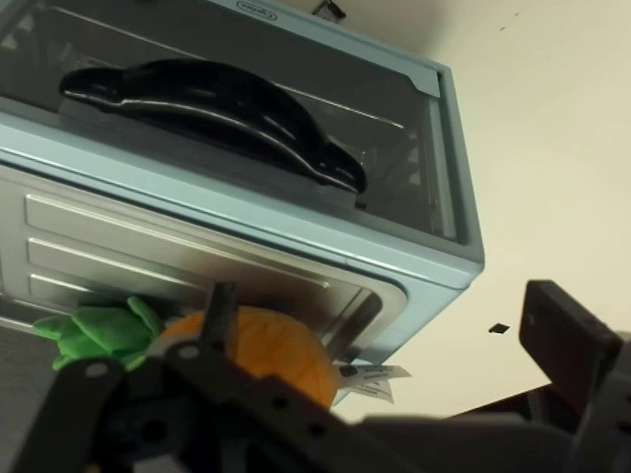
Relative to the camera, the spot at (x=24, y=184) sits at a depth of 8.9 inches.
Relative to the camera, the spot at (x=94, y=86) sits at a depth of 8.4 inches.
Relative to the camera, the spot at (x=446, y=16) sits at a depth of 14.7 inches.
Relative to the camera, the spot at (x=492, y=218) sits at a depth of 21.1 inches.
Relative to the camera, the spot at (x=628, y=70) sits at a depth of 15.7 inches.
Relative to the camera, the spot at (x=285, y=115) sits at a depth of 8.8 inches.
